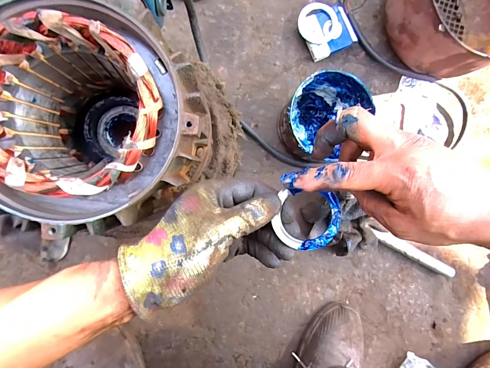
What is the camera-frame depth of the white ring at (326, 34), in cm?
47.3
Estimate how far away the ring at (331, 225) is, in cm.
26.9
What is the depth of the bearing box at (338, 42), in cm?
48.5
